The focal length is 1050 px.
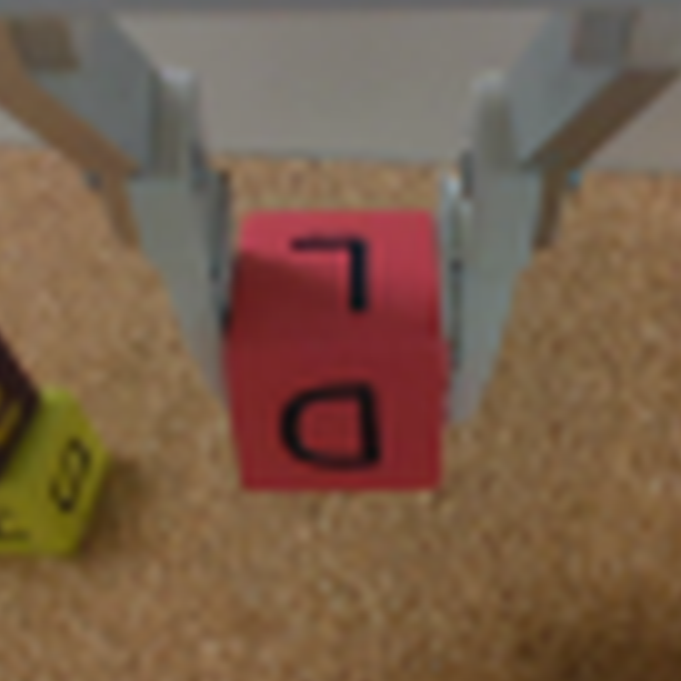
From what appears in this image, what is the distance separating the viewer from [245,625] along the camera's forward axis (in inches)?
10.88

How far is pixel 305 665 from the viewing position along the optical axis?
0.870 ft

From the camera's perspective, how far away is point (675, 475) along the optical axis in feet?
0.938

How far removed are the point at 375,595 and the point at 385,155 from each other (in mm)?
198

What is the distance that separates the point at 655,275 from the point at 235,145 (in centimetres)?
18.3

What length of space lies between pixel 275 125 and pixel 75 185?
3.46 inches

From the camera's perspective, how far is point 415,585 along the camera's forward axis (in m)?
0.276

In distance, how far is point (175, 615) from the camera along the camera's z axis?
283 mm

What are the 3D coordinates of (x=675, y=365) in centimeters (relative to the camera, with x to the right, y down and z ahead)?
(10.0, 0.8, 31.3)

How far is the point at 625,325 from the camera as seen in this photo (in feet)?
1.076

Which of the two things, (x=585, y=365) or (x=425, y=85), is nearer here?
(x=585, y=365)

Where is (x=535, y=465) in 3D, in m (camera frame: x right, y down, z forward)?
(0.055, 0.036, 0.296)

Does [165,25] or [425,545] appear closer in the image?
[425,545]

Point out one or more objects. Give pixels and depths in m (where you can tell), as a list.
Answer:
- cork-brown table [565, 605]: 0.264 m
- pink block [335, 355]

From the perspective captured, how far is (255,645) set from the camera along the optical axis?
27.2cm

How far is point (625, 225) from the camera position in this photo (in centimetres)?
36.2

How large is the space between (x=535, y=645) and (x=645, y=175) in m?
0.191

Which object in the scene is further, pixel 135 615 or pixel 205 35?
pixel 205 35
